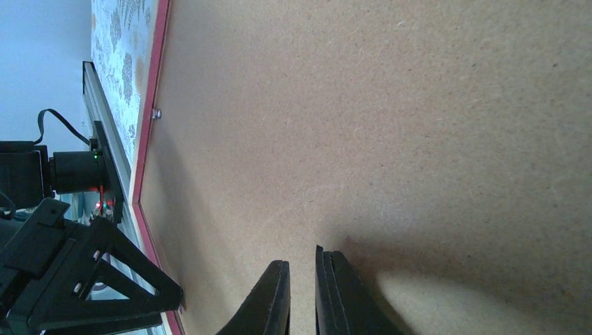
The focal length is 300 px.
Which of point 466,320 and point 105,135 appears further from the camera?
point 105,135

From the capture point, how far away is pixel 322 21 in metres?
0.095

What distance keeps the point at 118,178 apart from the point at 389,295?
421 millimetres

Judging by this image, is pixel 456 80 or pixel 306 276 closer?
pixel 456 80

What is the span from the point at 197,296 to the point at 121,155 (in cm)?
28.8

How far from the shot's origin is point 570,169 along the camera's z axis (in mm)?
53

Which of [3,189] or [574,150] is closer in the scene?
[574,150]

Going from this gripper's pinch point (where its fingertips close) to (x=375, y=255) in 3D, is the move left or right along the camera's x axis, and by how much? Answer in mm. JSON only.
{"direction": "right", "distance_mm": 20}

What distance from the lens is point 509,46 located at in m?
0.058

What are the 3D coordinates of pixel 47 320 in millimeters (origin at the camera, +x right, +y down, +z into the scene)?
(-131, 79, 155)

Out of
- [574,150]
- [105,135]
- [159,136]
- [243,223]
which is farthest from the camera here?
[105,135]

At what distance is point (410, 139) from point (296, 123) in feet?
0.149

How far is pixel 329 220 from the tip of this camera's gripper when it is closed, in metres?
0.020

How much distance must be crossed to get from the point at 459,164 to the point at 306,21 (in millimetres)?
69

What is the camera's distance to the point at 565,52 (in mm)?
52

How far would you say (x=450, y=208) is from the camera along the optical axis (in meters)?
0.068

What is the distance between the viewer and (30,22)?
546mm

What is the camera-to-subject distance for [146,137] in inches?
10.06

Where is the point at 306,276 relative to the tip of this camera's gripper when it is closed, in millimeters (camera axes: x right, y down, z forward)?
(1, 5, 15)

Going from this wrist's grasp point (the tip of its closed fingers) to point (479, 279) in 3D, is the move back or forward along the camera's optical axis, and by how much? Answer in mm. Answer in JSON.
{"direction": "back", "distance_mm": 31}

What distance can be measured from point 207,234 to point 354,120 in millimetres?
124

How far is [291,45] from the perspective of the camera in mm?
108

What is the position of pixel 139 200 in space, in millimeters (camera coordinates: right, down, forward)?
(-158, 30, 297)

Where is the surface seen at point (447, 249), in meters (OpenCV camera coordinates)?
(0.035, 0.018, 0.069)

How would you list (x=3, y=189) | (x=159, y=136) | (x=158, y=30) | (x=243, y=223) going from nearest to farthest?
(x=243, y=223) → (x=158, y=30) → (x=159, y=136) → (x=3, y=189)

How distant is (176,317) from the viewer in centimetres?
22.8

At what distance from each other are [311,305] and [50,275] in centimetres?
15.2
